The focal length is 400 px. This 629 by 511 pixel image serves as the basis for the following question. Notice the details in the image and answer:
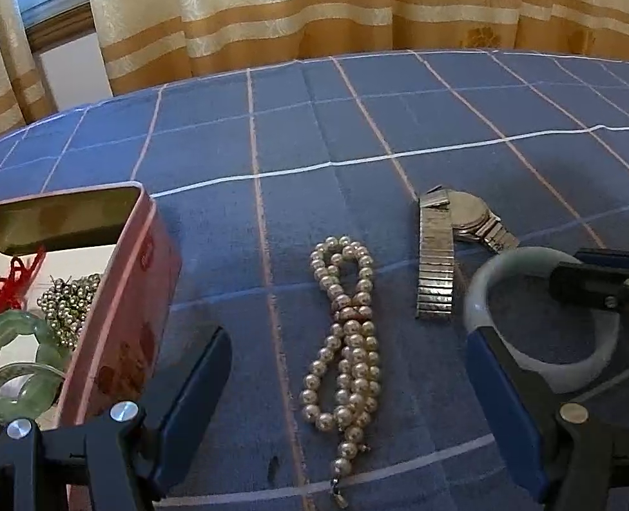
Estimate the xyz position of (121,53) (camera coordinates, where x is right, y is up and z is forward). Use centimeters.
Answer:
(-35.7, 35.3, 58.6)

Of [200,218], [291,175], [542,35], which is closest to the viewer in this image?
[200,218]

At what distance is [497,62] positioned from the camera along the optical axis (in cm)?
36.4

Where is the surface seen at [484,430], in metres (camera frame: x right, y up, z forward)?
(0.061, -0.066, 0.127)

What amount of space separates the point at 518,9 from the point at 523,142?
2.017ft

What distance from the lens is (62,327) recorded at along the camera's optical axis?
16.1 cm

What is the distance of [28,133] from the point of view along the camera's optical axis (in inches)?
13.52

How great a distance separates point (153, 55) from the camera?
25.01 inches

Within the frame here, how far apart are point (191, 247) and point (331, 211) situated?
0.262 ft

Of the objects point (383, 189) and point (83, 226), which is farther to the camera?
point (383, 189)

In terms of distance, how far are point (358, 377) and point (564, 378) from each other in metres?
0.081

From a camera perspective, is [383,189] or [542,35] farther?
[542,35]

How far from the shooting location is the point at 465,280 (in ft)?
0.584

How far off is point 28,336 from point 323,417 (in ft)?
0.536

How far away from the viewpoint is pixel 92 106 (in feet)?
1.184

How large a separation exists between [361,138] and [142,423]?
0.240 m

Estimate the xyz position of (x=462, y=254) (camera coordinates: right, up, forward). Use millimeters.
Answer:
(74, 0, 189)

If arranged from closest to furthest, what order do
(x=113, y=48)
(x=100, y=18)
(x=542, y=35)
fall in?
(x=100, y=18), (x=113, y=48), (x=542, y=35)

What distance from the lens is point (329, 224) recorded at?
0.695 feet

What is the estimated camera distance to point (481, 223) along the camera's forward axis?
192 millimetres

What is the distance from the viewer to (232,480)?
0.407ft

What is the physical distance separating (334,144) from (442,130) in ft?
0.268

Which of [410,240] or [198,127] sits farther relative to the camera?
[198,127]
